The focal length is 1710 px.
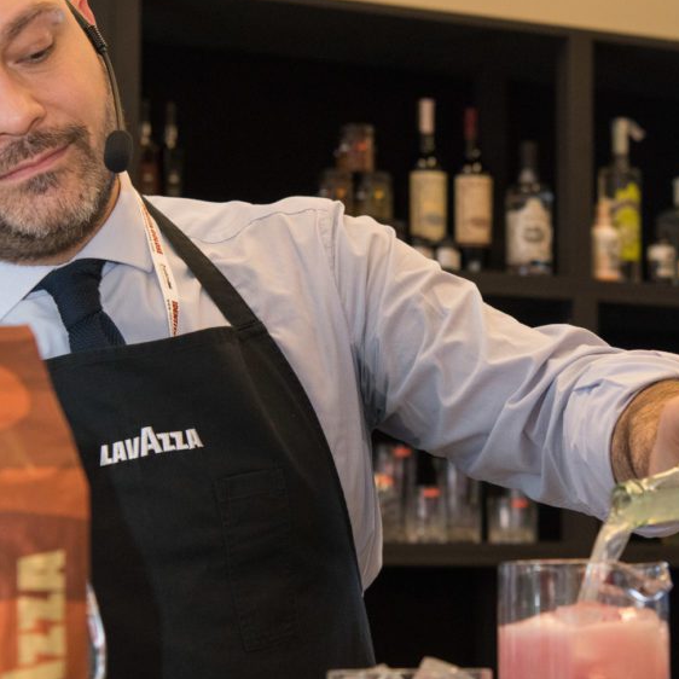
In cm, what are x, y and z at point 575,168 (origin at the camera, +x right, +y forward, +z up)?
(44, 321, 32)

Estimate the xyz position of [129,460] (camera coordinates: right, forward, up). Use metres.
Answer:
(-0.18, 1.47, -0.11)

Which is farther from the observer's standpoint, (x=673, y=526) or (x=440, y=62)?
(x=440, y=62)

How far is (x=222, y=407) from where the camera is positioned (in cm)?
154

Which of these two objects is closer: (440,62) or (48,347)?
(48,347)

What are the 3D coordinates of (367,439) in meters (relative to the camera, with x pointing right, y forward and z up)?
(0.03, 1.75, -0.10)

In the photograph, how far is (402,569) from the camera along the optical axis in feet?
11.0

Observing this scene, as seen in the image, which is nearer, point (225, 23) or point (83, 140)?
point (83, 140)

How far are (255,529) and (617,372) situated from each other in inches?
13.7

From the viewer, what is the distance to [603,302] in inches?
126

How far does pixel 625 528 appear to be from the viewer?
3.62 feet

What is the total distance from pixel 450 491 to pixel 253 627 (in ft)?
5.73

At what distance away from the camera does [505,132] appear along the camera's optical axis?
3.41 m

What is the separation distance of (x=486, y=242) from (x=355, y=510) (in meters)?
1.57

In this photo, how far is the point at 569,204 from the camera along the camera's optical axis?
319 centimetres

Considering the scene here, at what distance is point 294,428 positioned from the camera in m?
1.61

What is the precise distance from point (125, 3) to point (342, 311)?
134cm

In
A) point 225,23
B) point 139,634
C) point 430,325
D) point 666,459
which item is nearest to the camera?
point 666,459

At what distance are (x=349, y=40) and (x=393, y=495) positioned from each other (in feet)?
2.84

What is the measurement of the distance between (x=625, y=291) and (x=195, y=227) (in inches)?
62.4

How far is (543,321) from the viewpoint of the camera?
3.27 m

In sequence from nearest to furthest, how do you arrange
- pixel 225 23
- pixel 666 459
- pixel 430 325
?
pixel 666 459 → pixel 430 325 → pixel 225 23

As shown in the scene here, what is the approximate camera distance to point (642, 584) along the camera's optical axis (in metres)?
0.99
